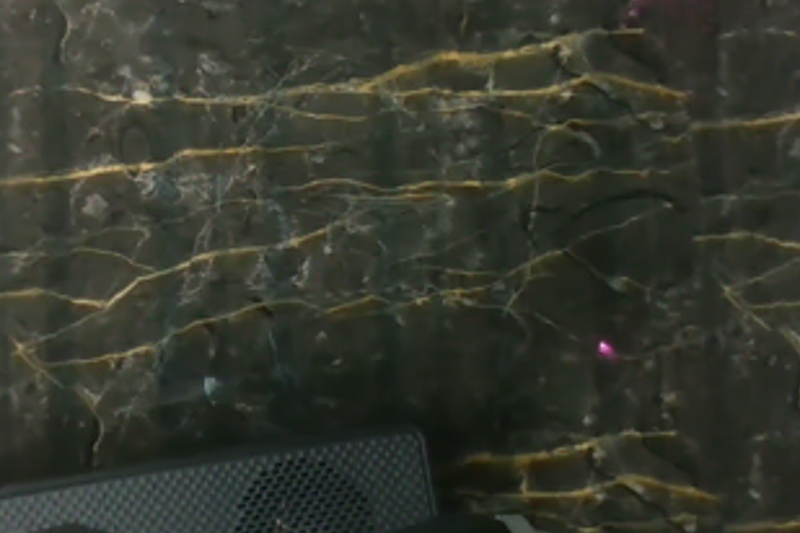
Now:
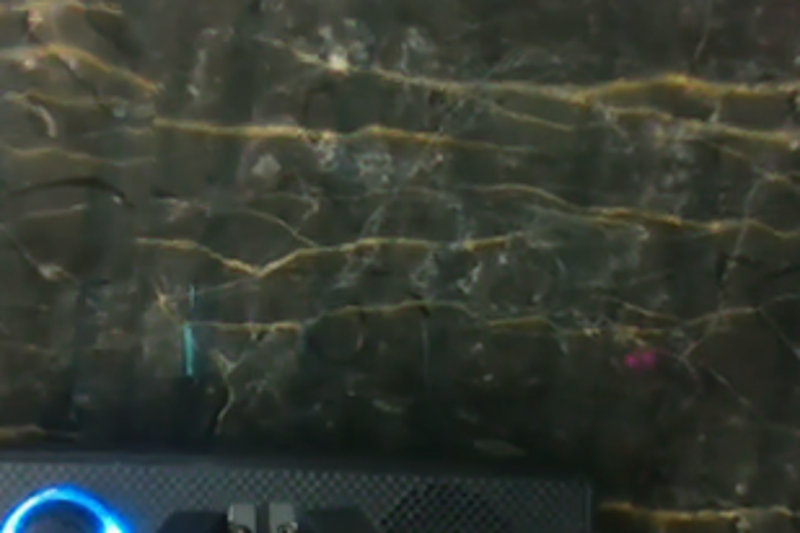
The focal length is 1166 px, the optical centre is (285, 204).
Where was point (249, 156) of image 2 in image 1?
[77, 198]
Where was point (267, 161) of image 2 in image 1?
[95, 200]
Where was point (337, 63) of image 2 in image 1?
[141, 98]
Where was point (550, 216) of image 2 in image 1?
[362, 201]
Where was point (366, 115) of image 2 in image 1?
[177, 140]
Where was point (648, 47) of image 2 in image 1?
[419, 32]
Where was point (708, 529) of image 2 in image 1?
[566, 464]
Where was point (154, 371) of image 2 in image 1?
[24, 417]
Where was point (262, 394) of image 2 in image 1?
[131, 419]
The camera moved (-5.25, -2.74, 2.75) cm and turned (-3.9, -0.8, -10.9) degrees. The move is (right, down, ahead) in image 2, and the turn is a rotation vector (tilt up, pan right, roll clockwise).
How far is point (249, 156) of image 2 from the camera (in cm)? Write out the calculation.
Match in image 1: (77, 198)
Lens distortion: small
Without the rotation = (77, 198) rotated by (3.9, 0.8, 10.9) degrees = (105, 81)
Disparity in x = 105 − 249 = -144 px
Pixels from centre = 105 − 285 = -180 px
Depth = (focal length × move right − pixels from centre × move ahead) ÷ disparity = (1166 × (-5.25) − (-180) × 2.75) ÷ (-144) = (-6121.5 − (-495)) ÷ (-144) = -5626.5 ÷ (-144) = 39.1 cm
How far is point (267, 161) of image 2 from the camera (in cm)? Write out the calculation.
Match in image 1: (95, 200)
Lens distortion: small
Without the rotation = (95, 200) rotated by (3.9, 0.8, 10.9) degrees = (123, 87)
Disparity in x = 123 − 267 = -144 px
Pixels from centre = 123 − 285 = -162 px
Depth = (focal length × move right − pixels from centre × move ahead) ÷ disparity = (1166 × (-5.25) − (-162) × 2.75) ÷ (-144) = (-6121.5 − (-445.5)) ÷ (-144) = -5676 ÷ (-144) = 39.4 cm
